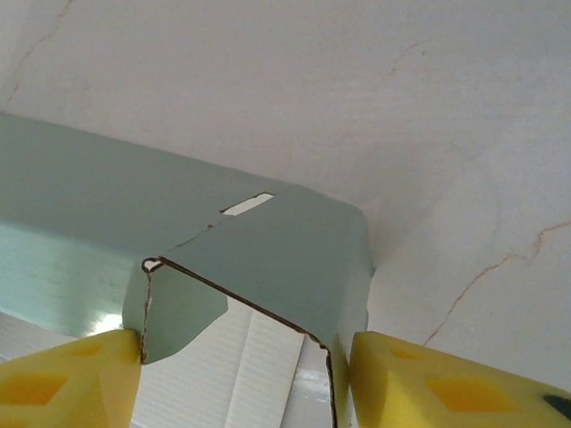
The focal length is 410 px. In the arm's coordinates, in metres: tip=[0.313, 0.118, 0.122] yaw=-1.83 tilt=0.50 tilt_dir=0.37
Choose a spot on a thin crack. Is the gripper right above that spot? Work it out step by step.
Thin crack: pixel (536, 247)
Going straight down, the gripper lands at: (313, 258)
Gap right in the picture ≈ 0.090 m
Gap up in the picture ≈ 0.011 m
Picture right, in the arm's axes = (cos(yaw), sin(yaw)) = (cos(-1.83), sin(-1.83)) = (-0.256, -0.967)
Picture up, in the arm's axes = (-sin(yaw), cos(yaw)) = (0.967, -0.256)
Move = gap right × picture right + gap up × picture up = 0.090 × (-0.256, -0.967) + 0.011 × (0.967, -0.256) = (-0.012, -0.090) m
New position = tip + move = (0.313, 0.118) + (-0.012, -0.090) = (0.301, 0.028) m
Length of the move = √((-0.012)² + (-0.090)²) = 0.091 m
Lined up (within 0.02 m)? 0.091 ≥ 0.02, so no
